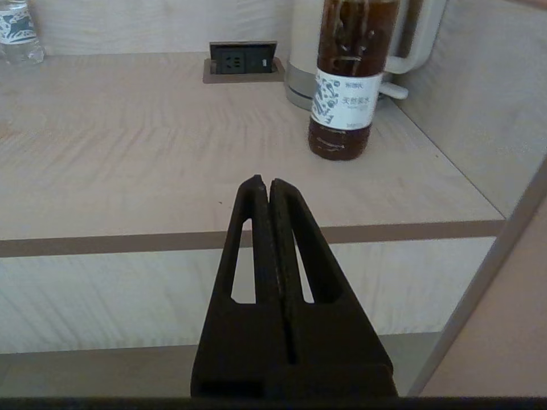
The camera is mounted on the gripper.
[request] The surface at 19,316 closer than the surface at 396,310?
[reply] Yes.
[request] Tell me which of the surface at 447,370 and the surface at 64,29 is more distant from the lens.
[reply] The surface at 64,29.
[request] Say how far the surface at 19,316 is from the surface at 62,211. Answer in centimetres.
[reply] 11.0 centimeters.
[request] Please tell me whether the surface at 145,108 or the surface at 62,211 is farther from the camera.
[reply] The surface at 145,108.
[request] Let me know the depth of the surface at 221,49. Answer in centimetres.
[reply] 58.9 centimeters.
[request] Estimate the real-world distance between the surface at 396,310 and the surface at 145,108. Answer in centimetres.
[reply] 39.9 centimeters.
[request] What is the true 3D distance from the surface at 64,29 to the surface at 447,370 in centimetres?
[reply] 80.2 centimeters.
